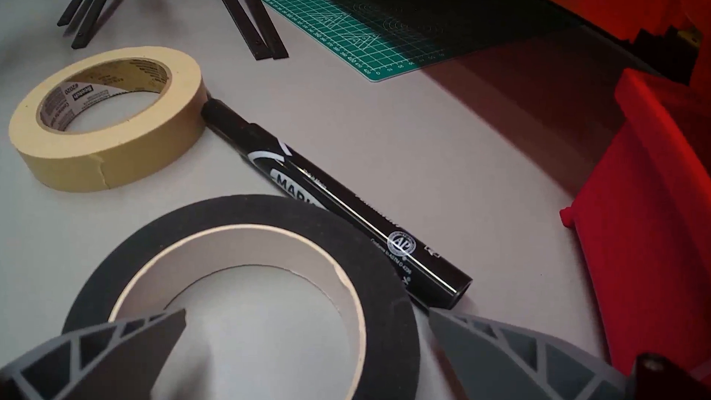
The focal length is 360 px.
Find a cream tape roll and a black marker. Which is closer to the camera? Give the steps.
Cream tape roll: pixel (113, 156), depth ≈ 17.0 cm
Black marker: pixel (434, 282), depth ≈ 12.7 cm
Compare the depths: 12.7 < 17.0
Answer: black marker
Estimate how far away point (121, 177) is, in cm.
17.9
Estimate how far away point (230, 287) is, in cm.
14.3
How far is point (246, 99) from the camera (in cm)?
23.1
